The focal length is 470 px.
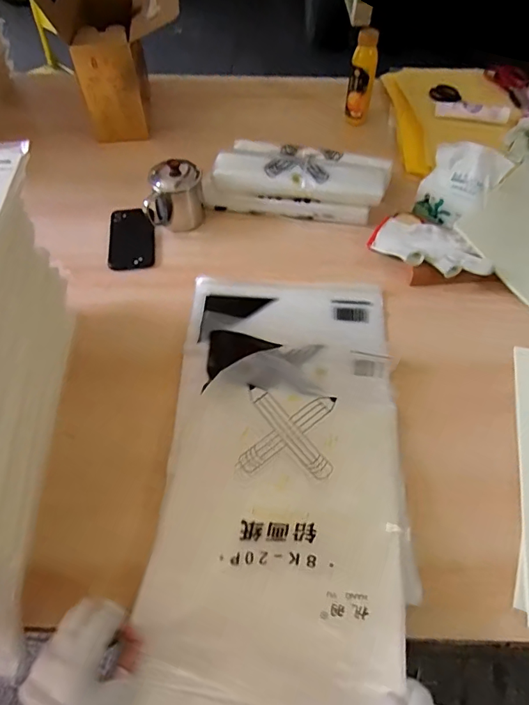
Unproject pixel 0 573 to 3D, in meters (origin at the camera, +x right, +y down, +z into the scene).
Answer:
(-0.245, 0.206, 0.433)

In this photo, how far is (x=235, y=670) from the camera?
403 millimetres

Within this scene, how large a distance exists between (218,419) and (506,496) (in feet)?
1.198

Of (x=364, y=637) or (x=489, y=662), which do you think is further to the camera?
(x=489, y=662)

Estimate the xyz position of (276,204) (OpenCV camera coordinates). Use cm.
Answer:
(2.2, -26.2, 82.5)

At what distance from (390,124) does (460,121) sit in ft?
0.478

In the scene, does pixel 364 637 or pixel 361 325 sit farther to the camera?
pixel 361 325

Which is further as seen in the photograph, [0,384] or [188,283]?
[188,283]

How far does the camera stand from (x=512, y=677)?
42.78 inches

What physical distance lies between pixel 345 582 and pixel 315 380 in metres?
0.268

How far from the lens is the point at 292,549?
18.82 inches

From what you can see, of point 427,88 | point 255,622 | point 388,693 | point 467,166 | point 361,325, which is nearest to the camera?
point 388,693

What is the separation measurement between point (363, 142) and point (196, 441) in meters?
0.787

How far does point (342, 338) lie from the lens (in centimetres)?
68.4

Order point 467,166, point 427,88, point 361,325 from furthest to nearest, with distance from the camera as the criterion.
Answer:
1. point 427,88
2. point 467,166
3. point 361,325

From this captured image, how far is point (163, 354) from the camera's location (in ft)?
2.425

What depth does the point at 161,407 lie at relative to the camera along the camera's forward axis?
720 mm

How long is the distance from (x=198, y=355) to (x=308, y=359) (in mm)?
154

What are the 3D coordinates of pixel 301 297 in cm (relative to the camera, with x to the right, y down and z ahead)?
(5.8, -8.5, 72.7)

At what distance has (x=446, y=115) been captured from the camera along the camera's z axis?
967mm

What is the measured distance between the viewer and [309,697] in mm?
378

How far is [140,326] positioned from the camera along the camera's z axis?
742 millimetres

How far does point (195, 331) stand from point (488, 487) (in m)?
0.443
